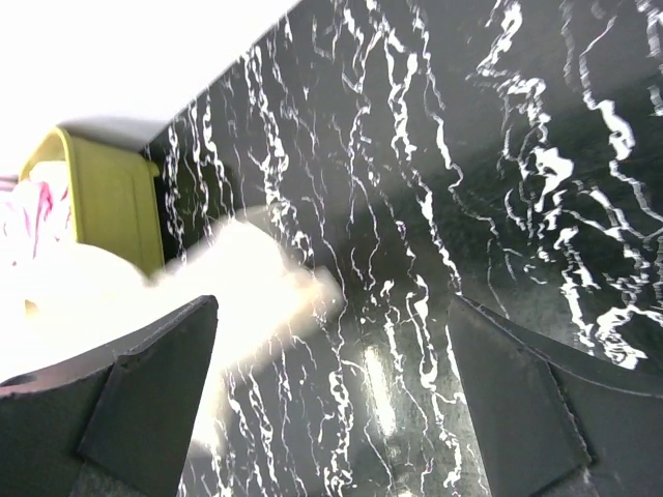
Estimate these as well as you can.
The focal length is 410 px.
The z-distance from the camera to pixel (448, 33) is 42.1cm.
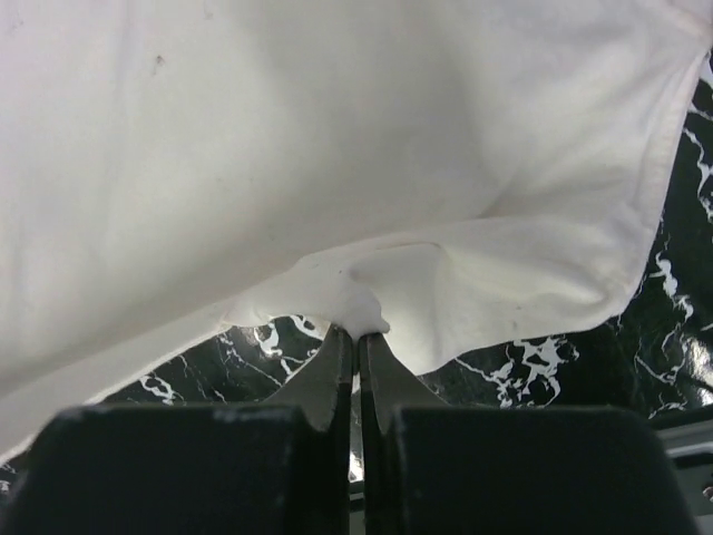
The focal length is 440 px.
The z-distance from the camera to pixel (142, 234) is 31.2cm.
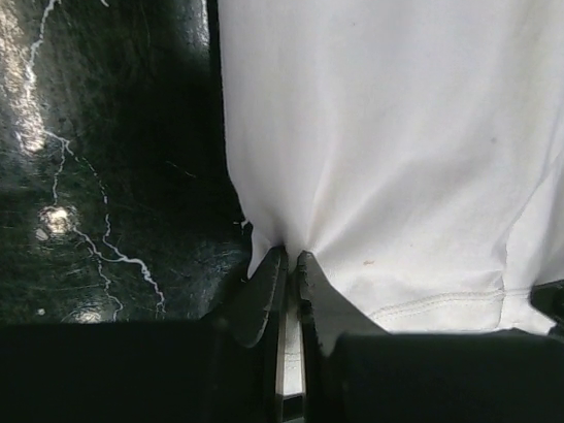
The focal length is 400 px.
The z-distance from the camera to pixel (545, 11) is 13.6cm.
